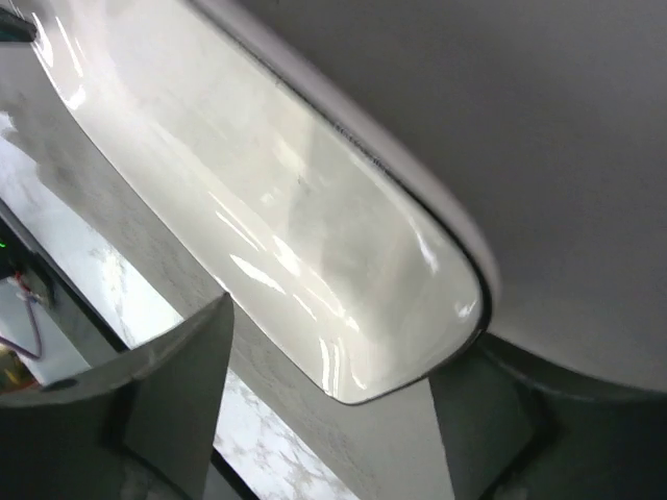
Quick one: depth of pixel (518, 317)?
Approximately 0.143 meters.

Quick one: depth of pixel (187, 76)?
Approximately 0.181 meters.

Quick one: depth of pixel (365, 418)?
Approximately 0.218 meters.

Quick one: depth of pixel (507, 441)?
Approximately 0.077 meters.

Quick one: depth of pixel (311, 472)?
Approximately 0.304 meters.

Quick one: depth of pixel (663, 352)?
Approximately 0.119 meters.

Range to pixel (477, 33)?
Approximately 0.115 meters.

